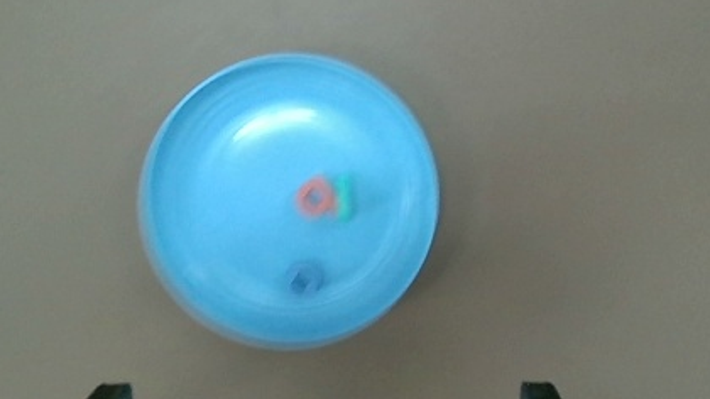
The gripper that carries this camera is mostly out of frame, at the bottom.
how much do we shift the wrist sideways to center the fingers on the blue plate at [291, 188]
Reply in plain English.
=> 4.5 centimeters left, approximately.
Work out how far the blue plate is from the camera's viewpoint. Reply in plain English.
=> Maybe 45.9 centimeters.
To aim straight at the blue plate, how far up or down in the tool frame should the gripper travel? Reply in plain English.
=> Move 0.9 centimeters up.
